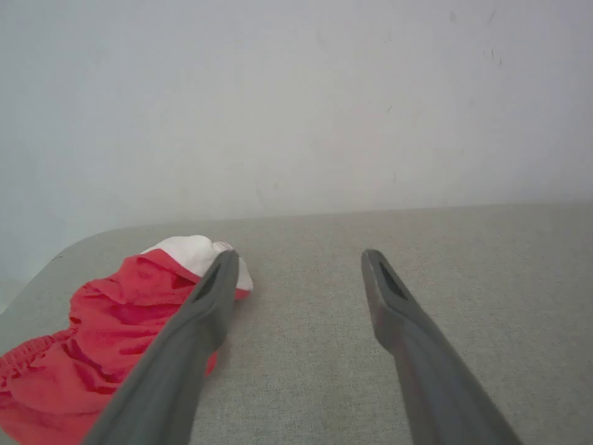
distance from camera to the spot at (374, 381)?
Approximately 8.9 inches.
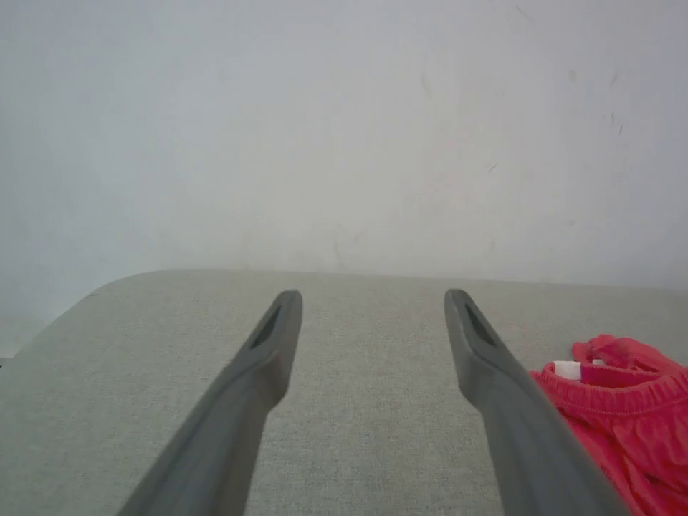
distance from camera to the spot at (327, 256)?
Approximately 24.3 inches.
